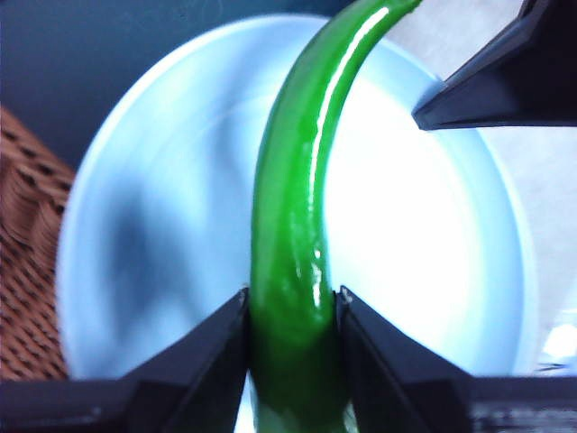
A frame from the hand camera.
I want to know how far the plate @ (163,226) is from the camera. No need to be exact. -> 8 in
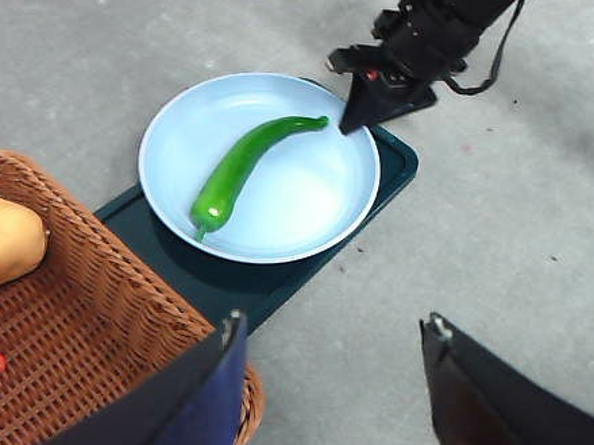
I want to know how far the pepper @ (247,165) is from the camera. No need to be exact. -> 21 in
